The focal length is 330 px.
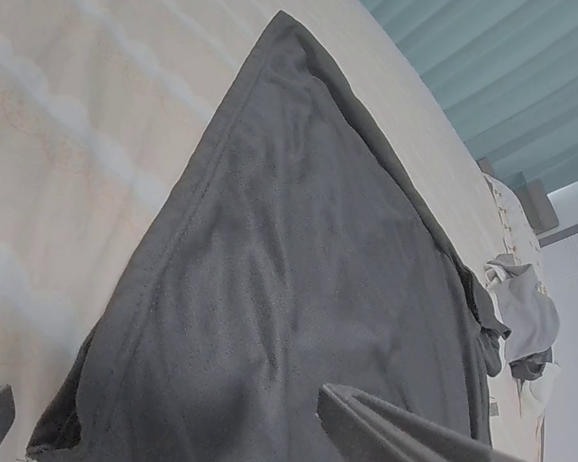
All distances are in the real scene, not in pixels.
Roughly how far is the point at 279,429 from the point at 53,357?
112mm

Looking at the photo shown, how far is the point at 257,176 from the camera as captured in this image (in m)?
0.206

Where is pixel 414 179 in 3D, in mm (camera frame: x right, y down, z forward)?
(183, -72, 496)

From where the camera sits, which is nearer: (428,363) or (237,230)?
(237,230)

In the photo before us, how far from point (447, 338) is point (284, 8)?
17.39 inches

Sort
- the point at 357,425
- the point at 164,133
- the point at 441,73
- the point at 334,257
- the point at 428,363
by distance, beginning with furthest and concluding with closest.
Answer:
the point at 441,73
the point at 428,363
the point at 334,257
the point at 164,133
the point at 357,425

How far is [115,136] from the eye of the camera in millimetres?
143

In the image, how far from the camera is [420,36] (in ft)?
4.605

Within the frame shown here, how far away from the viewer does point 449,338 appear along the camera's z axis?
1.241 ft

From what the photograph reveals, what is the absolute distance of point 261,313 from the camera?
0.169m

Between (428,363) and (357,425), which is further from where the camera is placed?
(428,363)

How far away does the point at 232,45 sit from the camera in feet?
0.855

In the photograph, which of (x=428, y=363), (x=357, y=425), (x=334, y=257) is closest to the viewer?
(x=357, y=425)

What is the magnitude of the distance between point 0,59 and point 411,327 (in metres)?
0.352

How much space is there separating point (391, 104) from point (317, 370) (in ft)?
1.727

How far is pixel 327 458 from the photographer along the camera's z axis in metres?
0.173

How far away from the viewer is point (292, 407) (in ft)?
0.536

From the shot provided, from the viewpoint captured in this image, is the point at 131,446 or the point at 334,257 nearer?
the point at 131,446

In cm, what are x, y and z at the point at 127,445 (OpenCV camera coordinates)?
(-5.0, 7.6, 9.4)

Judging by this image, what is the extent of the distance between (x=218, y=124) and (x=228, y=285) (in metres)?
0.103

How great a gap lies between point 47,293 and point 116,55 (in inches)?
5.66

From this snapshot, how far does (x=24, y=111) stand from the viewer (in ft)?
0.355

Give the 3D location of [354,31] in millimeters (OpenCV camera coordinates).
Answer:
(159, -407, 663)
